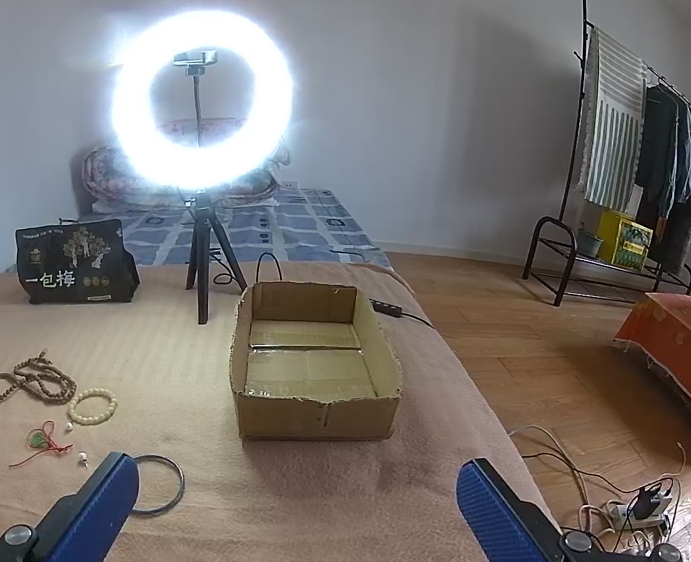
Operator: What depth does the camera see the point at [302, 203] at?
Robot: About 1502 millimeters.
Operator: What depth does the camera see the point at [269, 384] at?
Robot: About 439 millimeters.
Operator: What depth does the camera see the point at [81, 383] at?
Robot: About 386 millimeters.
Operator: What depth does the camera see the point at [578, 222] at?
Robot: About 1873 millimeters.
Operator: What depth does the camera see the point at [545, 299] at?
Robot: About 1761 millimeters.
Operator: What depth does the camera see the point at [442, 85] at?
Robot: About 1746 millimeters.
